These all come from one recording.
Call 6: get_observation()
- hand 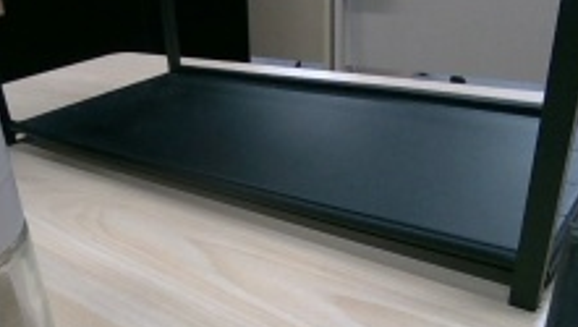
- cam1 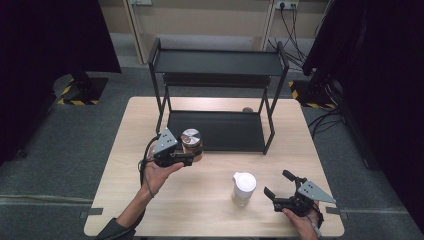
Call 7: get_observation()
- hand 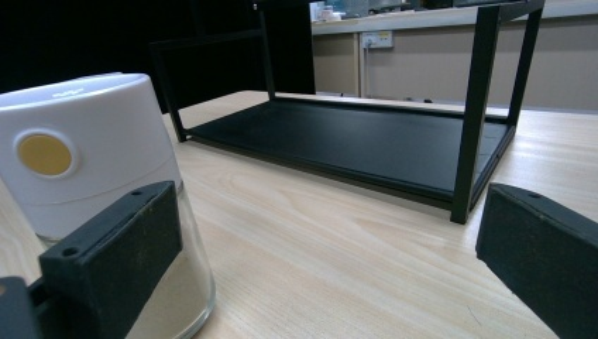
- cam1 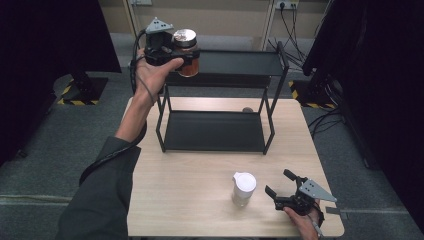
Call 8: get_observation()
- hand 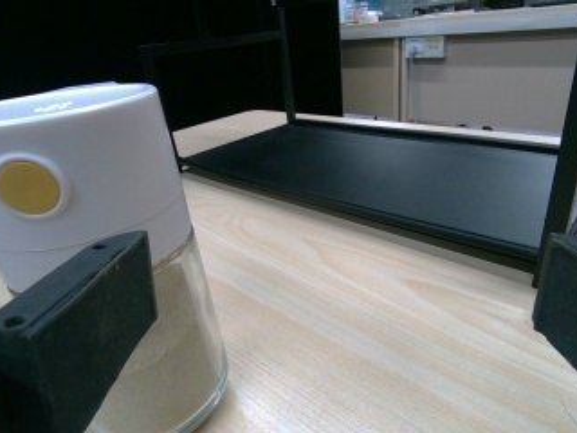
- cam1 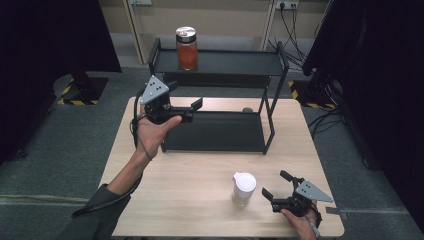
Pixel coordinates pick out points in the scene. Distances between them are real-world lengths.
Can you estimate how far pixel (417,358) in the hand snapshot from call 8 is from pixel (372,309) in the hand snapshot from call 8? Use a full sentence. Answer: Taking depth into account, pixel (372,309) in the hand snapshot from call 8 and pixel (417,358) in the hand snapshot from call 8 are 37 mm apart.
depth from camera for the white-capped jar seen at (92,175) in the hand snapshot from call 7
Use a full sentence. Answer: The distance from the camera to the white-capped jar seen at (92,175) in the hand snapshot from call 7 is 99 mm.
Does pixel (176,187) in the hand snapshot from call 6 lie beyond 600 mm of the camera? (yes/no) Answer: no
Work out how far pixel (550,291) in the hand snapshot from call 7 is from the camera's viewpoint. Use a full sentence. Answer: The distance from the camera to pixel (550,291) in the hand snapshot from call 7 is 63 mm.
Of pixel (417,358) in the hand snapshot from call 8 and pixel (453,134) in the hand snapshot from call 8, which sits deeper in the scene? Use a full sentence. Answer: Checking pixel (417,358) in the hand snapshot from call 8 against pixel (453,134) in the hand snapshot from call 8, the farther from the camera turns out to be pixel (453,134) in the hand snapshot from call 8.
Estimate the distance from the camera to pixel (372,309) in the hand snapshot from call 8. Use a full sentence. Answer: The distance between the lens and pixel (372,309) in the hand snapshot from call 8 is 200 mm.
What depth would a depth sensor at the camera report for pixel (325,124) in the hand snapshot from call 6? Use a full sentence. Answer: Pixel (325,124) in the hand snapshot from call 6 is at a depth of 406 mm.
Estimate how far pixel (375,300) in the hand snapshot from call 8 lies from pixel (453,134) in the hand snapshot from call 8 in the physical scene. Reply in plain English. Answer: Straight-line distance, pixel (453,134) in the hand snapshot from call 8 to pixel (375,300) in the hand snapshot from call 8: 291 mm.
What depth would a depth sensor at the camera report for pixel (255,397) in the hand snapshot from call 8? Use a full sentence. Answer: From the lens, pixel (255,397) in the hand snapshot from call 8 is about 161 mm away.
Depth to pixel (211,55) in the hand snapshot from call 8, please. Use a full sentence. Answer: Pixel (211,55) in the hand snapshot from call 8 appears at a camera distance of 957 mm.
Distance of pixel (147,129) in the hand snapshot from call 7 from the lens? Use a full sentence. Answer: The camera is separated from pixel (147,129) in the hand snapshot from call 7 by 109 mm.
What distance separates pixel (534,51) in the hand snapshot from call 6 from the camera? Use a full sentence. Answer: From where the picture was taken, pixel (534,51) in the hand snapshot from call 6 is about 1401 mm away.
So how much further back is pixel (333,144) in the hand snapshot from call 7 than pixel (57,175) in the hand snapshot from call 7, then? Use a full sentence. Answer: The distance from the camera to pixel (333,144) in the hand snapshot from call 7 exceeds that to pixel (57,175) in the hand snapshot from call 7 by 251 mm.
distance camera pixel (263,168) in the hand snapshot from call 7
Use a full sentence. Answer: The image puts pixel (263,168) in the hand snapshot from call 7 at a depth of 321 mm.
